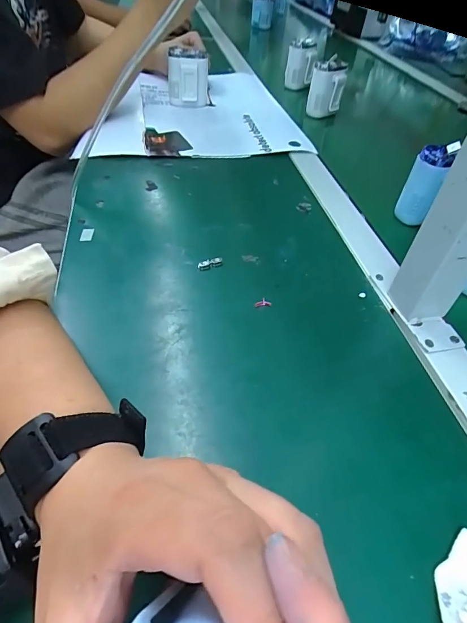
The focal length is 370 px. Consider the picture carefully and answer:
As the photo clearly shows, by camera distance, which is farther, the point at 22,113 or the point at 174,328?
the point at 22,113

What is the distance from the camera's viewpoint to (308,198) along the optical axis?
0.47 meters

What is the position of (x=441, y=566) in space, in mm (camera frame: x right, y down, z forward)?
(113, 139, 204)

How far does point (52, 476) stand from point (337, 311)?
0.26 metres

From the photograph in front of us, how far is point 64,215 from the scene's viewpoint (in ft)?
2.18

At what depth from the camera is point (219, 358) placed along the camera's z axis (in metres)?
0.29

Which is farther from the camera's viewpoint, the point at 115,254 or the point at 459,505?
the point at 115,254

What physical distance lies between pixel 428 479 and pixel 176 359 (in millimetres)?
190

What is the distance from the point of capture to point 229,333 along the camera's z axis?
1.026ft

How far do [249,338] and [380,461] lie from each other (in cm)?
13.0

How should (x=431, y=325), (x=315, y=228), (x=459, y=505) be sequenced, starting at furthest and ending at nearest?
1. (x=315, y=228)
2. (x=431, y=325)
3. (x=459, y=505)

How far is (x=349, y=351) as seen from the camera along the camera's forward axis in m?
0.31

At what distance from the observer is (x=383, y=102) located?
1166 mm

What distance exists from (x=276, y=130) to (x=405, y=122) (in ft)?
2.37

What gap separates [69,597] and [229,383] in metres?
0.17

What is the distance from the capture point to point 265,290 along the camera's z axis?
0.35m

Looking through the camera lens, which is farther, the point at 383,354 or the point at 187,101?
the point at 187,101

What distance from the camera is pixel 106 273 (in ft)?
1.18

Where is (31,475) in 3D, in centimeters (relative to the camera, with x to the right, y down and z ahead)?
(-9.1, 7.4, 16.9)

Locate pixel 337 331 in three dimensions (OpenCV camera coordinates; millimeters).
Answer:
(91, 17, 327)

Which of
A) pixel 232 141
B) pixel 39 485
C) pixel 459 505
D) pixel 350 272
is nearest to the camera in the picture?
pixel 39 485

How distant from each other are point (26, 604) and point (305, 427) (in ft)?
0.59

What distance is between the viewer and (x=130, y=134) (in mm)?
627
